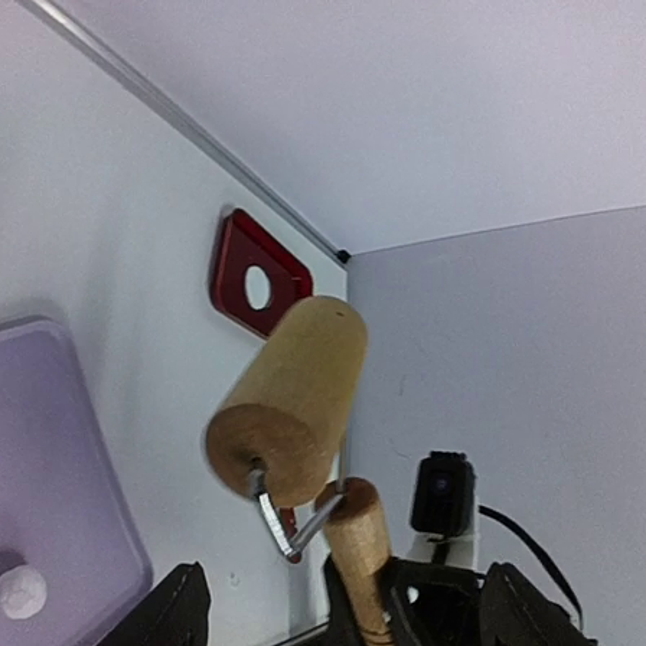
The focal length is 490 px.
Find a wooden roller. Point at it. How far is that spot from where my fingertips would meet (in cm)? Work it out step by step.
Where the fingertips would meet: at (352, 585), depth ≈ 9.4 cm
Wooden roller: at (281, 418), depth ≈ 14.0 cm
Forward = object depth − fingertip depth = 14.0 − 9.4 = 4.6 cm
Right of the fingertips ≈ -2.0 cm
Down from the fingertips ≈ -2.8 cm
Distance = √(forward² + right² + down²) = √(4.6² + (-2.0)² + (-2.8)²) = 5.7 cm
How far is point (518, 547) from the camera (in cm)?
78.2
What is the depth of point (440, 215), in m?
0.937
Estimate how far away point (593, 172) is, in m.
0.770
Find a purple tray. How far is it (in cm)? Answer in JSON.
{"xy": [9, 479], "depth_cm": 34.2}
